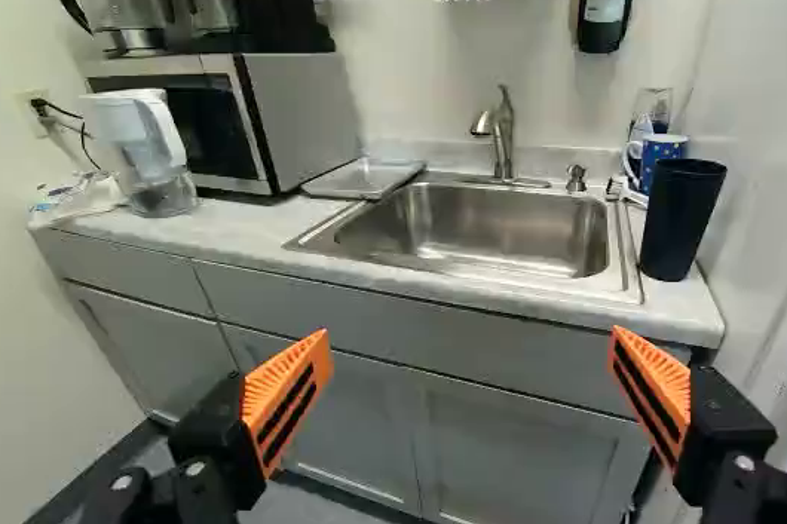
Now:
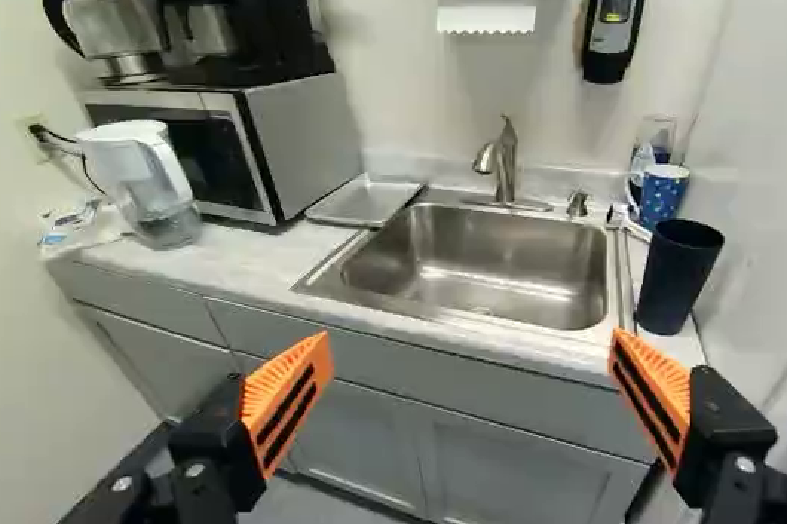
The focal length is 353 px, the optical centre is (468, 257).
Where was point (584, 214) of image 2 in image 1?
[583, 189]
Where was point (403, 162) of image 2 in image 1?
[401, 146]
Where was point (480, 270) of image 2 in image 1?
[479, 251]
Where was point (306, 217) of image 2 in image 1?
[303, 191]
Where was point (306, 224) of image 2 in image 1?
[302, 198]
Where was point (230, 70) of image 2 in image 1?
[232, 41]
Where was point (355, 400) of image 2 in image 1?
[346, 374]
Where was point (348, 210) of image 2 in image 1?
[345, 184]
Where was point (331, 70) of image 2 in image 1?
[332, 50]
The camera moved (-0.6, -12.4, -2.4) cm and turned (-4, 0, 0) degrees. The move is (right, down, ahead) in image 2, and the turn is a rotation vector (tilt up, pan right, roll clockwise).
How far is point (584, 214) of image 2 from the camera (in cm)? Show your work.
In image 1: (583, 189)
Lens distortion: small
Corrected for the turn = (583, 189) rotated by (4, 0, 0) degrees = (585, 163)
Disparity in y = 163 - 214 = -51 px
Pixels from centre = 163 - 257 = -94 px
Depth = (focal length · move down - pixels from centre · move ahead) / disparity = (353 · (-12.4) - (-94) · (-2.4)) / (-51) = (-4377.2 - 225.6) / (-51) = -4602.8 / (-51) = 90.3 cm
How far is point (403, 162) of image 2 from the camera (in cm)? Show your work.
In image 1: (401, 146)
Lens distortion: small
Corrected for the turn = (401, 146) rotated by (4, 0, 0) degrees = (399, 118)
Disparity in y = 118 - 162 = -44 px
Pixels from centre = 118 - 257 = -139 px
Depth = (focal length · move down - pixels from centre · move ahead) / disparity = (353 · (-12.4) - (-139) · (-2.4)) / (-44) = (-4377.2 - 333.6) / (-44) = -4710.8 / (-44) = 107.1 cm
